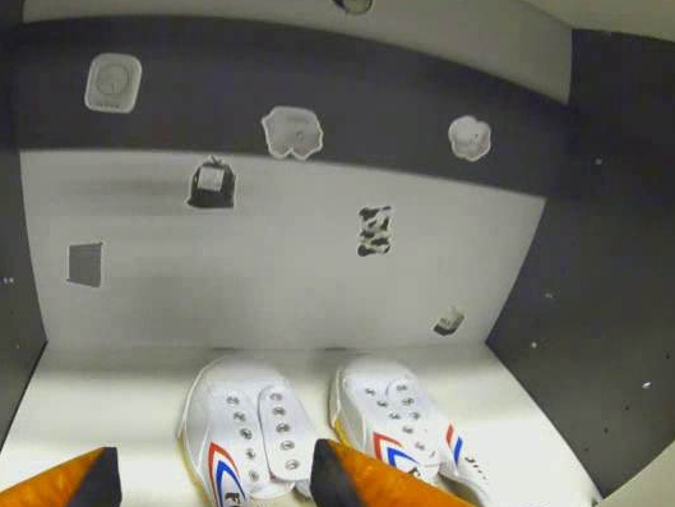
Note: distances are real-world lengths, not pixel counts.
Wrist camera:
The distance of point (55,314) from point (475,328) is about 0.487 m.
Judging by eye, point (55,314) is 0.315 m from the camera.
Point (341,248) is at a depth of 0.383 m.
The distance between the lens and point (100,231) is 0.298 m.
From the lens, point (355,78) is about 0.317 m away.
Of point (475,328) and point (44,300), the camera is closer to point (44,300).
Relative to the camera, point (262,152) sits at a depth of 0.319 m.
